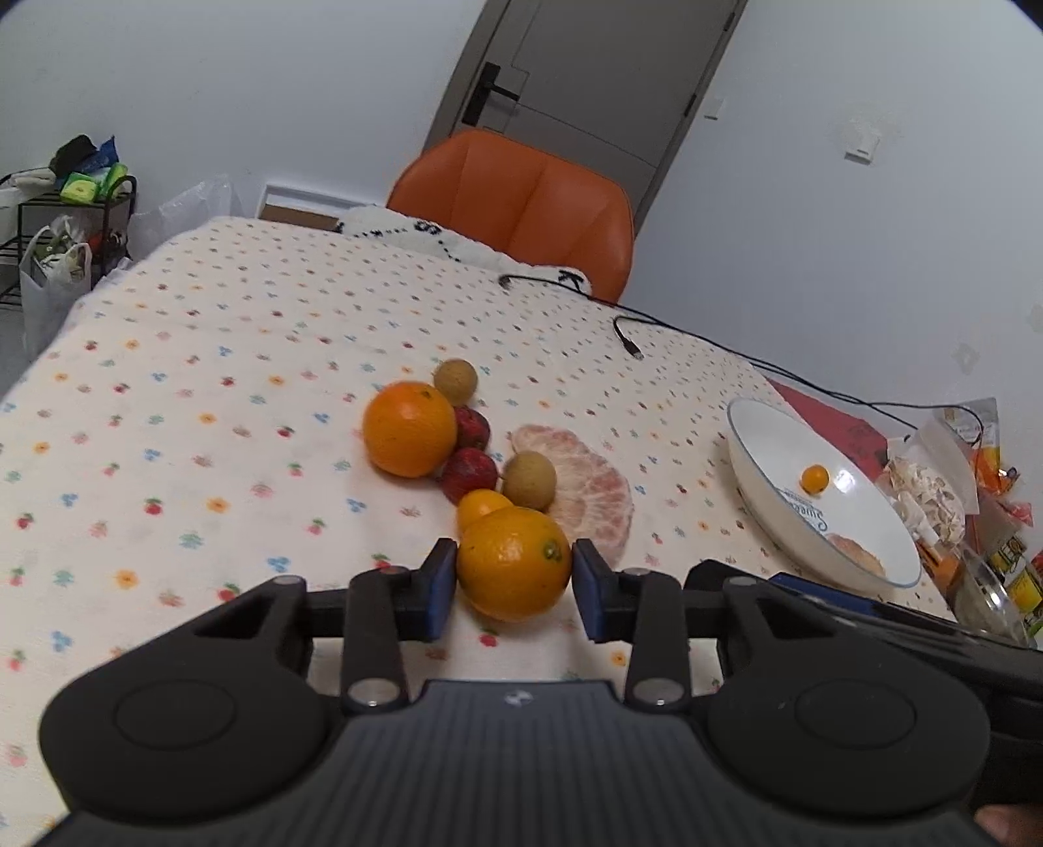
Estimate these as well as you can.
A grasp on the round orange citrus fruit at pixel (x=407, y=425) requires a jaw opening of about 3.9 cm.
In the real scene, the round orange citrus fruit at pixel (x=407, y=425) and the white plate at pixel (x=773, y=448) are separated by 32.2 cm, point to point.
